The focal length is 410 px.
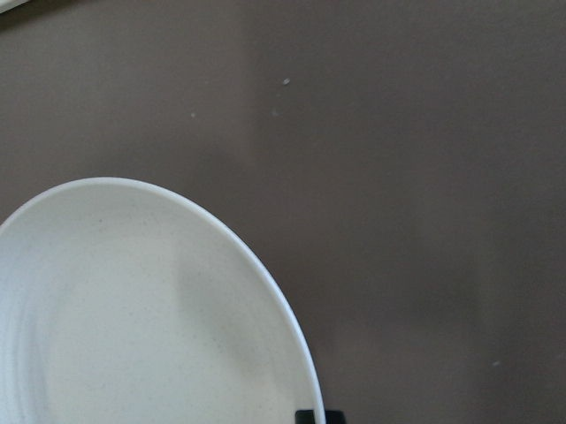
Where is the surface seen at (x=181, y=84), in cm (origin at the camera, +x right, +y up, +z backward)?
(-6.1, 7.5, -24.2)

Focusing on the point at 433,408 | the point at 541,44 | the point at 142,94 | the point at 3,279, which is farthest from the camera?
the point at 142,94

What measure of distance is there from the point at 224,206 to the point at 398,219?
0.096 meters

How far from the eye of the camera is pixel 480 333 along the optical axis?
179mm

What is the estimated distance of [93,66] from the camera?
10.68 inches

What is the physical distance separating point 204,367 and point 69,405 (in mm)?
92

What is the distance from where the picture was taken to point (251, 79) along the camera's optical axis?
22.2cm

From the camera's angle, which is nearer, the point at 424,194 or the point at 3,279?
the point at 424,194

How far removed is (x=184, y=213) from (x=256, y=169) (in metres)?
0.054

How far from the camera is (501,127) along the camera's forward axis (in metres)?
0.173

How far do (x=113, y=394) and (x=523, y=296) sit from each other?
20.3 centimetres

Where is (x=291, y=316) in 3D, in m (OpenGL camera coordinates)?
(0.003, -0.044, -0.171)

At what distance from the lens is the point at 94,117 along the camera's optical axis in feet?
0.892

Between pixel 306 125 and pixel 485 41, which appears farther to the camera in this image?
pixel 306 125

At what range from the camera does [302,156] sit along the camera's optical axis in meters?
0.212

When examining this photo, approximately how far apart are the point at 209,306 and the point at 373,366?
0.085m

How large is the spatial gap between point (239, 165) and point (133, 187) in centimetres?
6.2

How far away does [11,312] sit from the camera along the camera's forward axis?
0.733 feet

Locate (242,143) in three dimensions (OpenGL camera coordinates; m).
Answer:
(-0.023, 0.037, -0.226)

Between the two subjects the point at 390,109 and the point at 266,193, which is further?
the point at 266,193

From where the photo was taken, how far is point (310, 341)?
21.2cm

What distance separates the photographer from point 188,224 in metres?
0.185

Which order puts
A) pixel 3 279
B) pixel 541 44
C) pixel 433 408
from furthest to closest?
pixel 3 279 > pixel 433 408 > pixel 541 44
